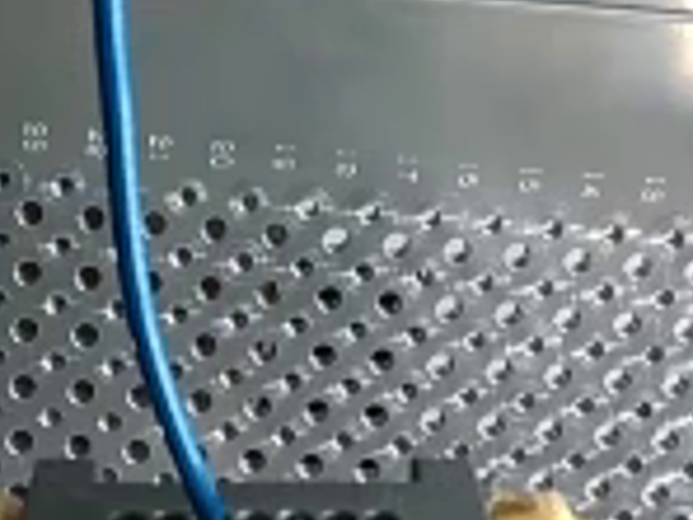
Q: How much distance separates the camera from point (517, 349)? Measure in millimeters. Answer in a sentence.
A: The distance between the lens and point (517, 349) is 478 millimeters.
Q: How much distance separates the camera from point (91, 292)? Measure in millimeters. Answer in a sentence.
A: The distance between the lens and point (91, 292) is 461 millimeters.
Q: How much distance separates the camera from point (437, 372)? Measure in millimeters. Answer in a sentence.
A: The distance between the lens and point (437, 372) is 480 millimeters.
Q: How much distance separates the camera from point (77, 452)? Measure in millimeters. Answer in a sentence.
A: The distance between the lens and point (77, 452) is 479 millimeters.
